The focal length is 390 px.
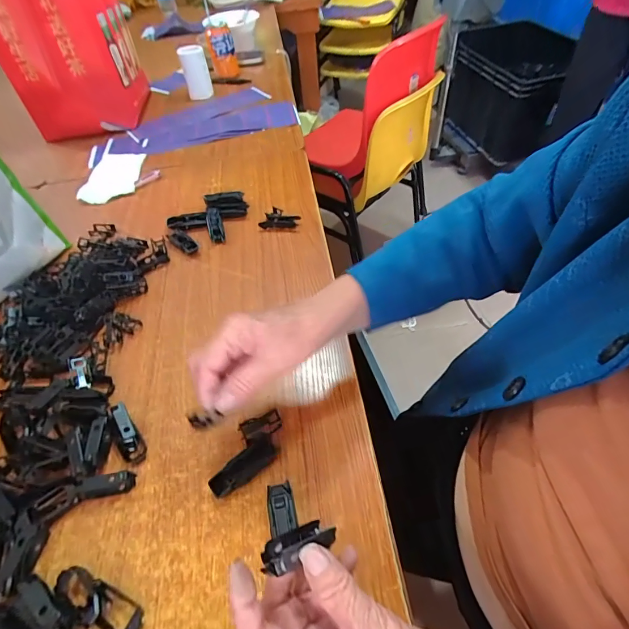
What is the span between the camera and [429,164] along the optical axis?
162.0 cm

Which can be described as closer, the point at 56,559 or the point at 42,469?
the point at 56,559

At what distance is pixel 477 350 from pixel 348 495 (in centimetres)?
17.9

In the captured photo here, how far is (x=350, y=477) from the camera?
34.2 centimetres

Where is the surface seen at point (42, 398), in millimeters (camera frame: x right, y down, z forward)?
(-283, 87, 402)

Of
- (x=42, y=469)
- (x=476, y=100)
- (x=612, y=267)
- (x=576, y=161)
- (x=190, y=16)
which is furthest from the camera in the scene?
(x=190, y=16)

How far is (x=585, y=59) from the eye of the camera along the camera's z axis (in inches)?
41.59

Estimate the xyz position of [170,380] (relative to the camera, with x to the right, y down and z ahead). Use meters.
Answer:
(-0.158, 0.073, 0.427)

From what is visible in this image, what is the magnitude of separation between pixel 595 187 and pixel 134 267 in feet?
1.666

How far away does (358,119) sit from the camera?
3.591 ft

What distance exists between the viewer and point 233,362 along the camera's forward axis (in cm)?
31.2

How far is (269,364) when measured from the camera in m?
0.302

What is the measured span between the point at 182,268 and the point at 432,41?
2.433ft

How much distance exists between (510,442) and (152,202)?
0.627 meters

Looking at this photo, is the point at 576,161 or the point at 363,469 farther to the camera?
the point at 363,469

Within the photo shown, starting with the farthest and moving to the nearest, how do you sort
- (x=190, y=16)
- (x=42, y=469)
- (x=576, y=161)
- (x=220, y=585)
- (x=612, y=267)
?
1. (x=190, y=16)
2. (x=42, y=469)
3. (x=220, y=585)
4. (x=576, y=161)
5. (x=612, y=267)

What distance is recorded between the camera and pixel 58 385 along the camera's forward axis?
407 mm

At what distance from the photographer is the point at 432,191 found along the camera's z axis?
1.569 m

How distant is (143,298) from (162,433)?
7.96 inches

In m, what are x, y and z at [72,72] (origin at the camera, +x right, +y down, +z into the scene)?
(-0.467, -0.467, 0.749)

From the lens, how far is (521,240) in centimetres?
34.8

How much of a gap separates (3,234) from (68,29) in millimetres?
519

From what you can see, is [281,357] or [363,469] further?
[363,469]
